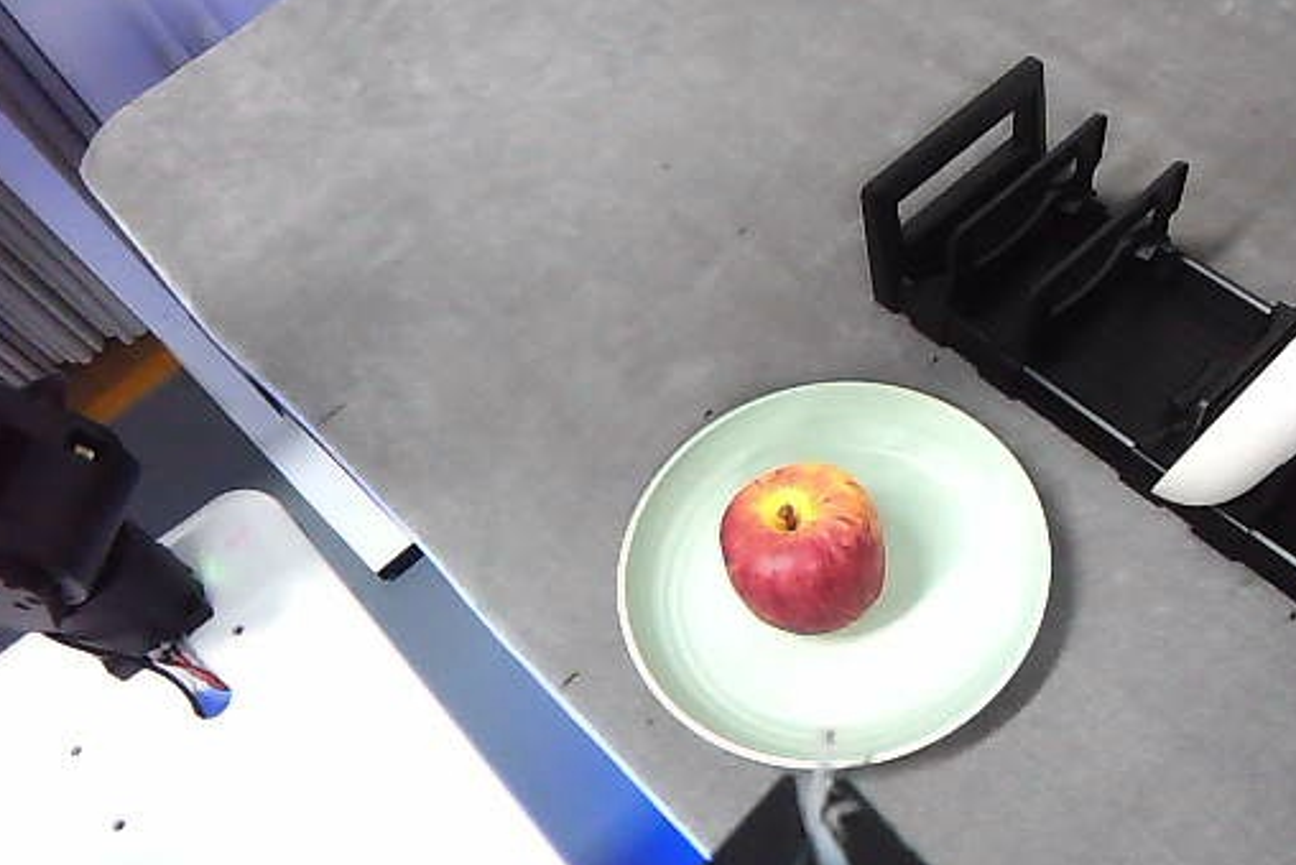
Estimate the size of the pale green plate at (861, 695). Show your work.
Real size ≈ 19.7 cm
Edge pixels: (621, 575), (1049, 575)
Size in pixels = 1049 - 621 = 428 px
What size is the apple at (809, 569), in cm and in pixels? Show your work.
Real size ≈ 7.3 cm
Edge pixels: (784, 468), (825, 632)
Size in pixels = √((825 - 784)² + (632 - 468)²) = 169 px
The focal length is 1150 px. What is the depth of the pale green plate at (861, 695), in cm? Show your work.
Distance = focal length × real size / size in pixels = 1150 × 19.7 / 428 = 52.9 cm
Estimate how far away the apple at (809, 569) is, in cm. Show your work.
Distance = focal length × real size / size in pixels = 1150 × 7.3 / 169 = 49.7 cm
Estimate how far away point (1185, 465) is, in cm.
42.7
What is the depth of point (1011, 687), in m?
0.51
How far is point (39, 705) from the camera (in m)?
0.57
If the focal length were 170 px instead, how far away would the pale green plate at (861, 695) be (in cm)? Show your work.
Distance = focal length × real size / size in pixels = 170 × 19.7 / 428 = 7.8 cm
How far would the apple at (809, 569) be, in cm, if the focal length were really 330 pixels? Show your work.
Distance = focal length × real size / size in pixels = 330 × 7.3 / 169 = 14.3 cm
